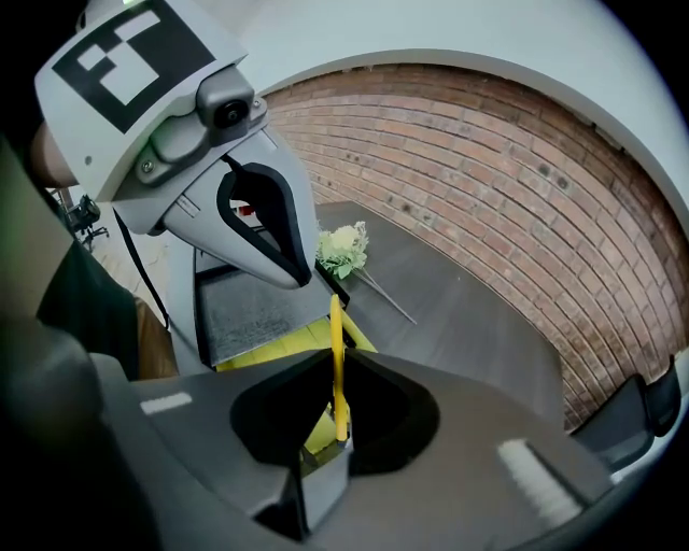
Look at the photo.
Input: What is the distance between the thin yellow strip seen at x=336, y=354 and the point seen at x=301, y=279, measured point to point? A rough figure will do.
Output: about 6 cm
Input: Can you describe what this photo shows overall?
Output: A wide-angle camera looks past a dark gripper holding something thin and yellow, with a second, pale gripper carrying a black and white marker at the upper left. Beyond them is a dark table with a flower with pale petals and green leaves lying on it, next to a grey and yellow object. A brick wall curves around behind the table because of the lens.
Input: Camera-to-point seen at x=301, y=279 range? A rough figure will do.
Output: about 13 cm
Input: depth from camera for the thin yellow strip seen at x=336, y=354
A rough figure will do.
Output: about 11 cm
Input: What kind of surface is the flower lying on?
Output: A dark grey tabletop
